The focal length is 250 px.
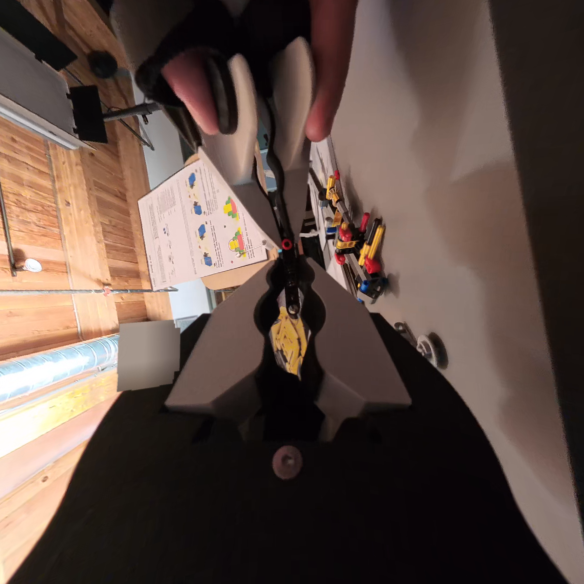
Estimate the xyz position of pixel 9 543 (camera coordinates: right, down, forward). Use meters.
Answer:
(-2.205, 1.965, 1.915)

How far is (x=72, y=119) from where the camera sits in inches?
27.89

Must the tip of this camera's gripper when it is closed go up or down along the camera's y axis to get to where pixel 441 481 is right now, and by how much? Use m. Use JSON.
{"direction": "down", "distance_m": 0.051}

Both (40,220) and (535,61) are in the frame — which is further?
(40,220)

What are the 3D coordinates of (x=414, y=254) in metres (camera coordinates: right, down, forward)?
(0.067, -0.021, 0.135)

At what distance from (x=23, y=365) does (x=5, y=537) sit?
4.933ft

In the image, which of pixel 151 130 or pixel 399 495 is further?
pixel 151 130

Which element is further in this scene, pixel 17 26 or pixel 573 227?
pixel 17 26

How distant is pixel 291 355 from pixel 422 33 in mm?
482

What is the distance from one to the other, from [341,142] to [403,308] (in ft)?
0.627

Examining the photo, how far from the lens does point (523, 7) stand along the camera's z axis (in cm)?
4.4

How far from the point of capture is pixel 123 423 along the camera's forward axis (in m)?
0.060

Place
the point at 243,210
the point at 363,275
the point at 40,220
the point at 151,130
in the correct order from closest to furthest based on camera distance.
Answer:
the point at 243,210 → the point at 363,275 → the point at 40,220 → the point at 151,130

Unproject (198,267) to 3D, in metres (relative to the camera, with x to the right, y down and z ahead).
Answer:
(-0.246, -0.064, 0.643)

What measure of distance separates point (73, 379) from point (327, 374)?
3.025 metres

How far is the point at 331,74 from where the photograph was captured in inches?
3.58

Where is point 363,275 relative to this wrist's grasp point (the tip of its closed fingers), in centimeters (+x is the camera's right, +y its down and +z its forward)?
(6.2, 0.0, 5.9)

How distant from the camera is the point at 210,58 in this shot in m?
0.091

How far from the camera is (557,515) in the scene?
0.238ft

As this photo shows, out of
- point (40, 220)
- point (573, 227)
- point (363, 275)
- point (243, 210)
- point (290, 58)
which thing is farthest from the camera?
point (40, 220)

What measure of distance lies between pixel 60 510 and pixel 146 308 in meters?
4.682

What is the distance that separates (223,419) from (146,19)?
0.126m

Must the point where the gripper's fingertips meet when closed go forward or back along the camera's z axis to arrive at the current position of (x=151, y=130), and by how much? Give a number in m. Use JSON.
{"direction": "forward", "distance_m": 3.961}

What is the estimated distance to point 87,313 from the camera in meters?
2.823

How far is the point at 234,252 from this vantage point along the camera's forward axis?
1.919 feet

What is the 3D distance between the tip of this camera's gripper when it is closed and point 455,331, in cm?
9.1

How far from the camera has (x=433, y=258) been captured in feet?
0.381
